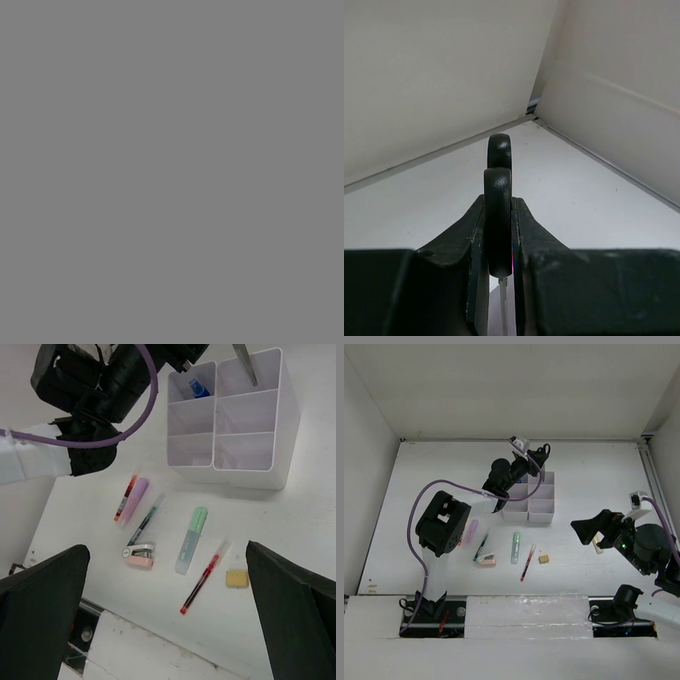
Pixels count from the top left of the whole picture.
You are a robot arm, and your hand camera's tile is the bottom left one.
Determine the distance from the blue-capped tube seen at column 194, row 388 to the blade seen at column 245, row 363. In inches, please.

3.3 inches

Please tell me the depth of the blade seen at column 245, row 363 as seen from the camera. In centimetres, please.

38.4 centimetres

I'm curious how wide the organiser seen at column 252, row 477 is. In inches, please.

8.5 inches

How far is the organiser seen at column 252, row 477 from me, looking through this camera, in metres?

0.416 metres

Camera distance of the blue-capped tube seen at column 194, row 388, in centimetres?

43.1 centimetres

